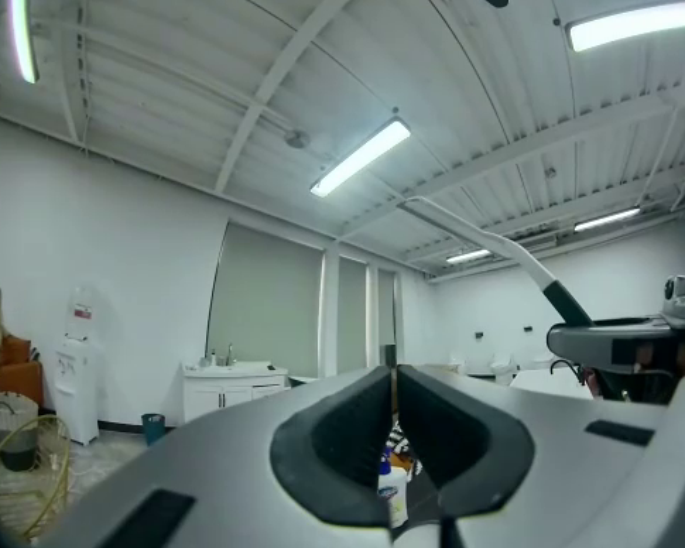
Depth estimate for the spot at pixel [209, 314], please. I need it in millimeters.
around 2322 millimeters
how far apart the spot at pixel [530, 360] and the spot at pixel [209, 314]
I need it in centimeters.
around 530.8 centimeters
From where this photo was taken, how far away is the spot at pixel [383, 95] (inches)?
around 50.1 inches
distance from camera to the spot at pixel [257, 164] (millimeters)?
around 2142 millimeters
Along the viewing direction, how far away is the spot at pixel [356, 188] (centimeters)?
around 246.5 centimeters
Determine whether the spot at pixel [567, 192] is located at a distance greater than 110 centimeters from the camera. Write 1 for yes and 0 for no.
1
